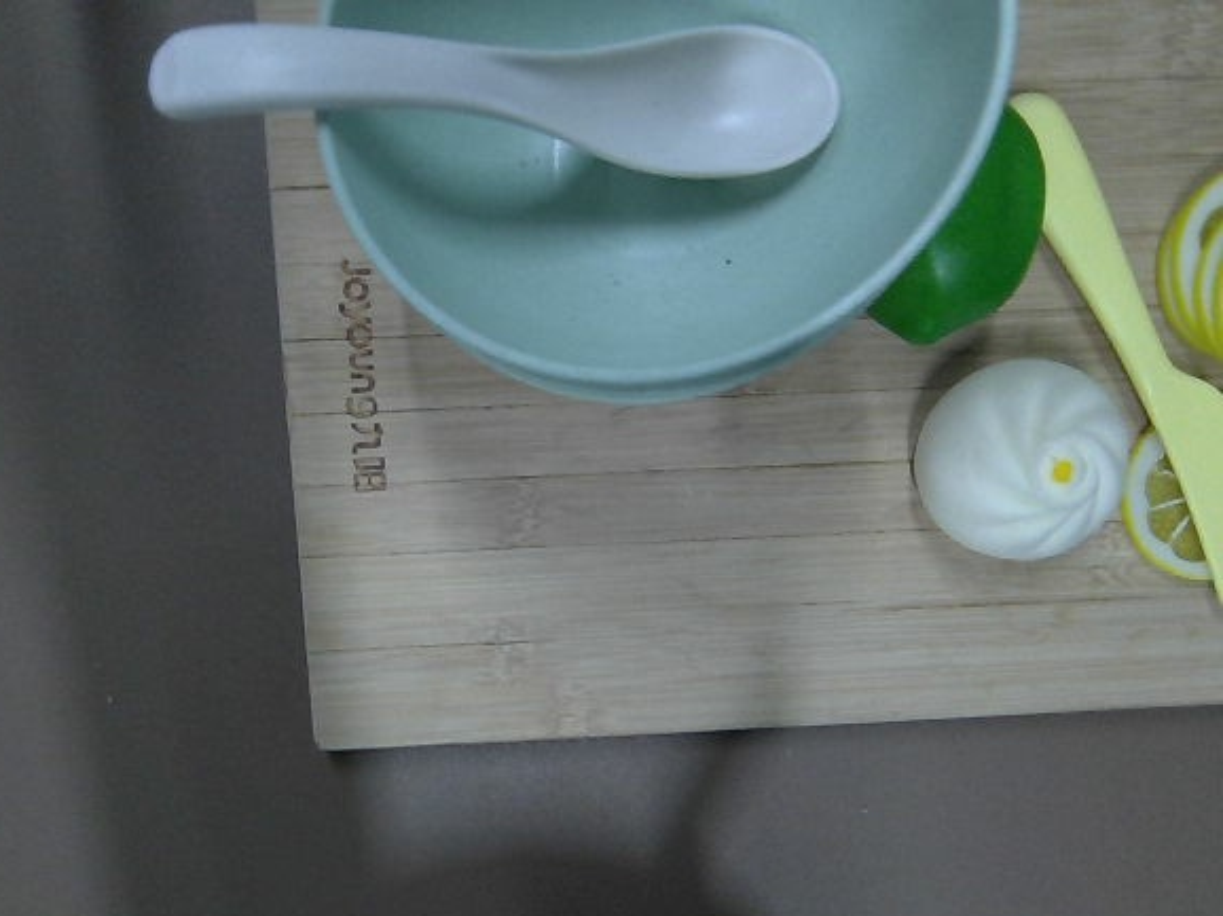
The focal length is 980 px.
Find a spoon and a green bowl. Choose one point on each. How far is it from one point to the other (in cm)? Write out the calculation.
Spoon: at (737, 100), depth ≈ 22.9 cm
Green bowl: at (595, 280), depth ≈ 23.9 cm
Difference in the image plane ≈ 5.2 cm
Depth difference = 23.9 - 22.9 = 1.0 cm
Total distance = sqrt(difference in the image plane^2 + depth difference^2) = sqrt(5.2^2 + 1.0^2) = 5.3 cm
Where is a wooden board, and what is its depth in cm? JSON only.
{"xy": [568, 570], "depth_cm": 30.9}
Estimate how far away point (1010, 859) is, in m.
0.333
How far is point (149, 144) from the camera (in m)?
0.301
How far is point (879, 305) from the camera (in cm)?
27.2
